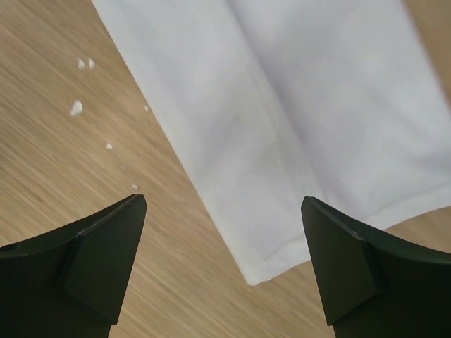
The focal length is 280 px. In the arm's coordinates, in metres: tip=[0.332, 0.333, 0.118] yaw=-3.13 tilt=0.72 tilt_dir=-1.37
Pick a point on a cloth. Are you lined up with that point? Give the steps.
Cloth: at (284, 101)
Going straight down, the gripper lands at: (241, 169)
Offset right in the picture ≈ 0.036 m
Offset up in the picture ≈ 0.060 m
Picture right, in the arm's axes = (cos(yaw), sin(yaw)) = (cos(-3.13), sin(-3.13)) = (-1.000, -0.012)
Picture up, in the arm's axes = (-sin(yaw), cos(yaw)) = (0.012, -1.000)
Move = offset right × picture right + offset up × picture up = 0.036 × (-1.000, -0.012) + 0.060 × (0.012, -1.000) = (-0.035, -0.060) m
Target = tip + move = (0.332, 0.333) + (-0.035, -0.060) = (0.297, 0.273) m
Distance to move = √((-0.035)² + (-0.060)²) = 0.069 m
Lined up (within 0.02 m)? 0.069 ≥ 0.02, so no
